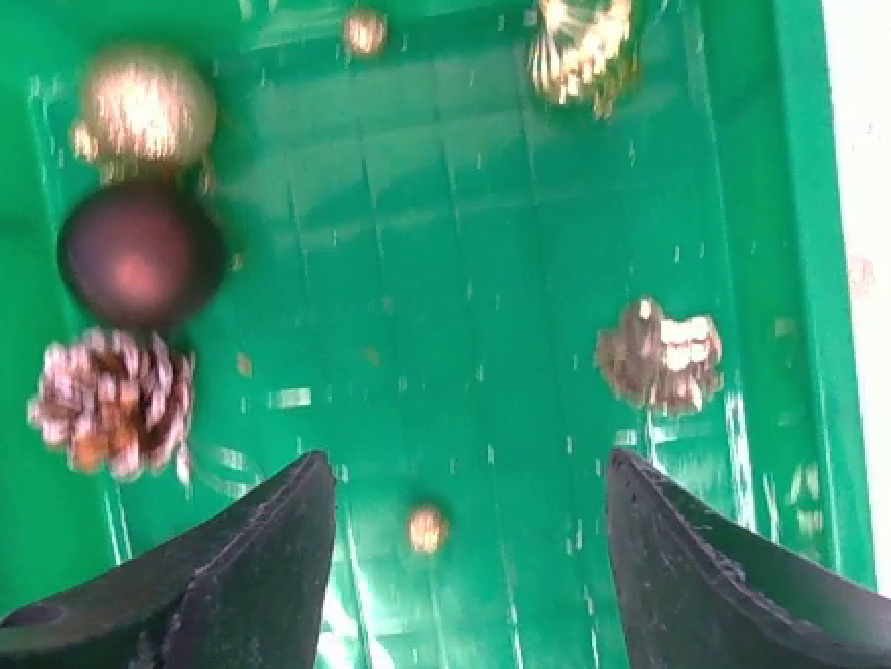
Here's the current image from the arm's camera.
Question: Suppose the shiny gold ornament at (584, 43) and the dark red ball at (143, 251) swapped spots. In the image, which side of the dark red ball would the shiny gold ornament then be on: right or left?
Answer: left

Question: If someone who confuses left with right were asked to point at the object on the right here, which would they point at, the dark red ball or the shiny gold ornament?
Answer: the dark red ball

